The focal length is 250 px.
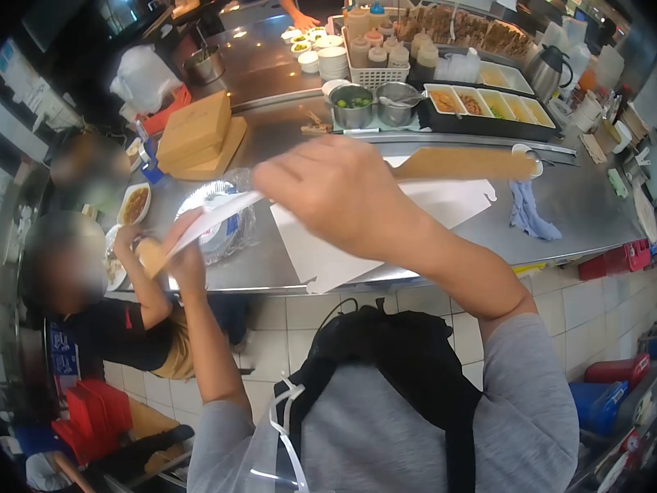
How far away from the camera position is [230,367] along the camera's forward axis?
0.36 metres

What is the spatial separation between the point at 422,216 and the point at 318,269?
37.0 centimetres

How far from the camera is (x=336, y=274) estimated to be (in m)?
0.52

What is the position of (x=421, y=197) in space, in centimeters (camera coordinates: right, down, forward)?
(21.1, -11.1, 53.9)

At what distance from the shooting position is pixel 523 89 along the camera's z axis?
0.62 metres

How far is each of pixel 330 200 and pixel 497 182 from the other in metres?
0.60

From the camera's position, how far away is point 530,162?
489 millimetres

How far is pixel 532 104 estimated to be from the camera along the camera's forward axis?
20.38 inches

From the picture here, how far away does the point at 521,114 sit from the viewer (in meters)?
0.53

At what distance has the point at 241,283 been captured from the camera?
0.54 meters

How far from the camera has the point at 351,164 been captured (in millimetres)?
147

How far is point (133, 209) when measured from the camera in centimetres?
65.5

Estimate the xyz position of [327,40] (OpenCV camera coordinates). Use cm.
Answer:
(-0.8, -71.8, 66.0)

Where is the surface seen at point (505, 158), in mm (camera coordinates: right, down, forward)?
(460, -230, 509)
